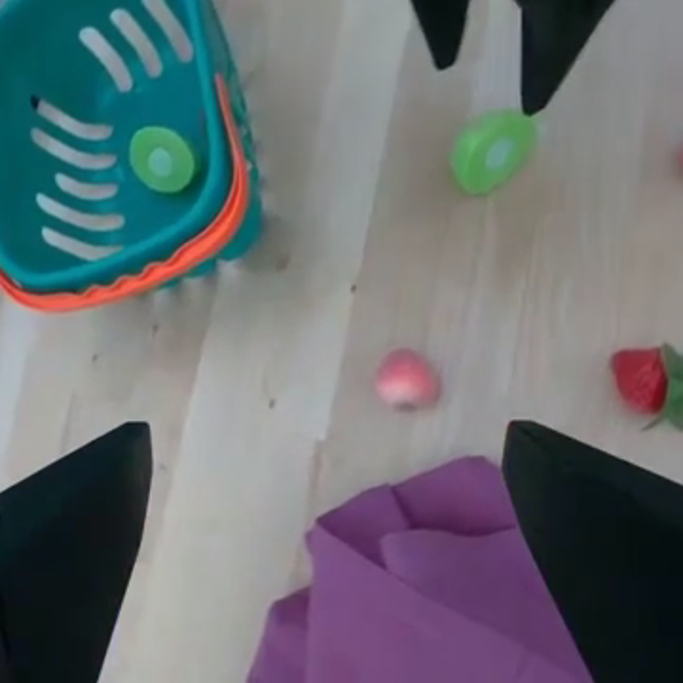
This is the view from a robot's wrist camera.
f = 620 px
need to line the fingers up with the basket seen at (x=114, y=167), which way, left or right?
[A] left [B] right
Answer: [A] left
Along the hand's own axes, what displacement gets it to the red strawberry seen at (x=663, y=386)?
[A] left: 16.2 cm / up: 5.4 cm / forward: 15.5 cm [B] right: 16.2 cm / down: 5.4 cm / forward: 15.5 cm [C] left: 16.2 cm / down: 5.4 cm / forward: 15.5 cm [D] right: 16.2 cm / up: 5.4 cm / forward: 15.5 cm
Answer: [B] right: 16.2 cm / down: 5.4 cm / forward: 15.5 cm
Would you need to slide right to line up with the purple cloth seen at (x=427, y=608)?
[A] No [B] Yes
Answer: [B] Yes
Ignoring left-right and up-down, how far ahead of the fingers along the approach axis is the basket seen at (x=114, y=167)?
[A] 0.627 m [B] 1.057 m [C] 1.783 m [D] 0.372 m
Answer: [D] 0.372 m
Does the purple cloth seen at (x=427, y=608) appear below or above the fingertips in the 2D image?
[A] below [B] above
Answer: [A] below
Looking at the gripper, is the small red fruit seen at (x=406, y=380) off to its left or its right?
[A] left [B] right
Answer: [B] right
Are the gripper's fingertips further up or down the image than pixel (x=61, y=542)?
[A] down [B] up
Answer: [B] up
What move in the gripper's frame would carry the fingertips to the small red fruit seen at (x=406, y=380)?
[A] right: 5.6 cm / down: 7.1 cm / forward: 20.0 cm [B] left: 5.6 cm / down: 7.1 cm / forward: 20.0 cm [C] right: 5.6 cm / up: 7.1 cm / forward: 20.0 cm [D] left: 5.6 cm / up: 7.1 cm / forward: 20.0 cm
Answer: [A] right: 5.6 cm / down: 7.1 cm / forward: 20.0 cm
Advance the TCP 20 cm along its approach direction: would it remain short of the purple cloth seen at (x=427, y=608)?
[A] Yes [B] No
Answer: [B] No
